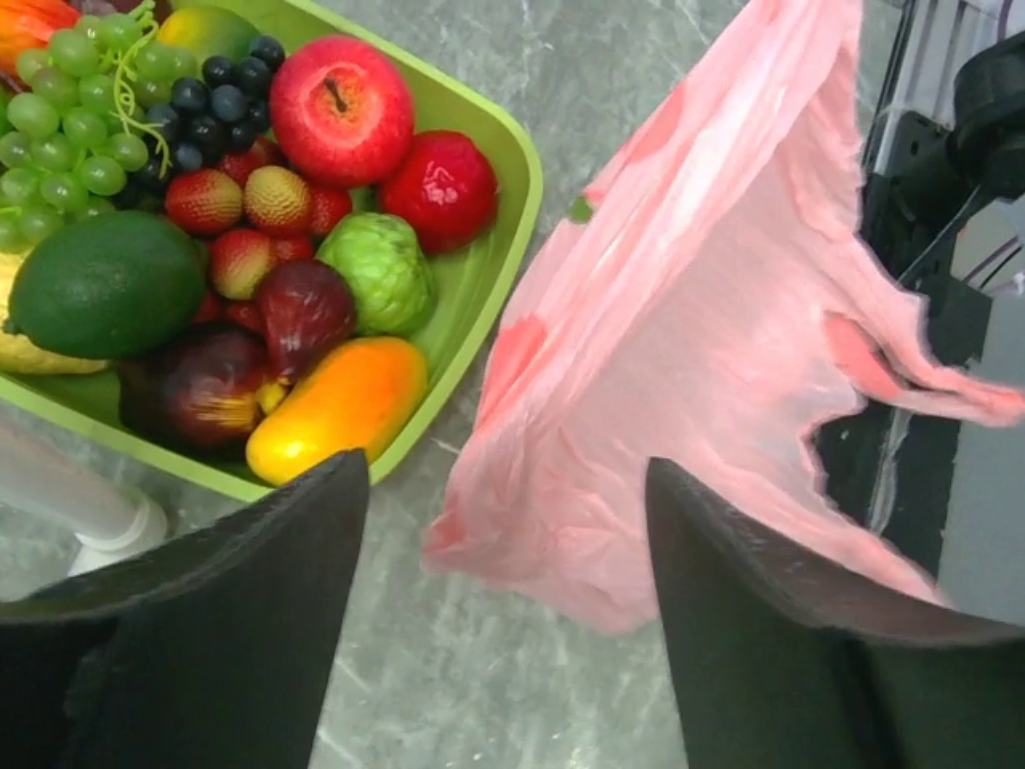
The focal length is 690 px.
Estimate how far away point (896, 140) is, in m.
0.594
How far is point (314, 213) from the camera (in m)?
0.398
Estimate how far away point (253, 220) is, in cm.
37.5
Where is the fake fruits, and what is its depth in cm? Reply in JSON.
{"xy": [176, 209], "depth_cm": 36.6}
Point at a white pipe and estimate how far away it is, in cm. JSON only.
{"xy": [0, 463], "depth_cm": 21.6}
